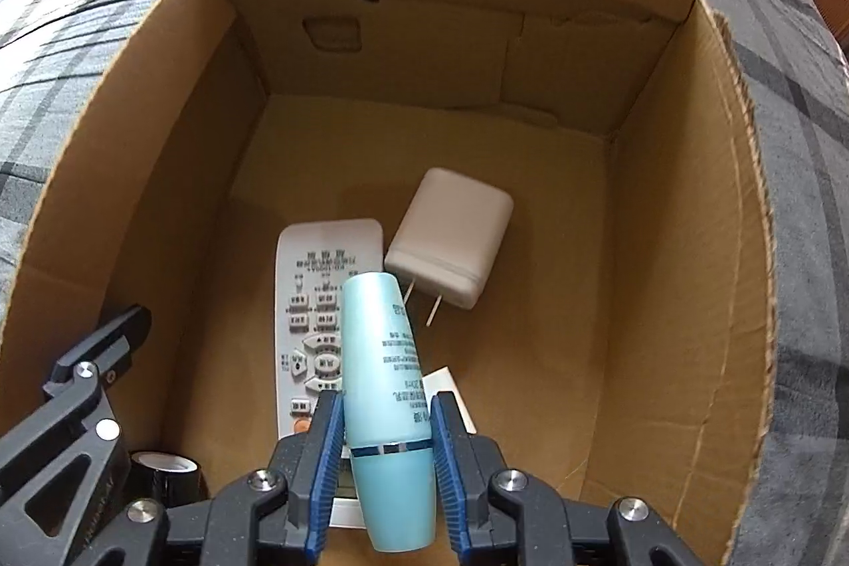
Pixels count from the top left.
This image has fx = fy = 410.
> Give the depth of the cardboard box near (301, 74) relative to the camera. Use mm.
Estimated at 205 millimeters.
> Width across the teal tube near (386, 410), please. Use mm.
24 millimeters or so.
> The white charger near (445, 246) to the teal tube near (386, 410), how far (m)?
The distance is about 0.077 meters.
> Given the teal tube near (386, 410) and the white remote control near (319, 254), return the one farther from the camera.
The white remote control is the farther one.
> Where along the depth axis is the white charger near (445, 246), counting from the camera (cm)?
Looks like 16.2 centimeters.
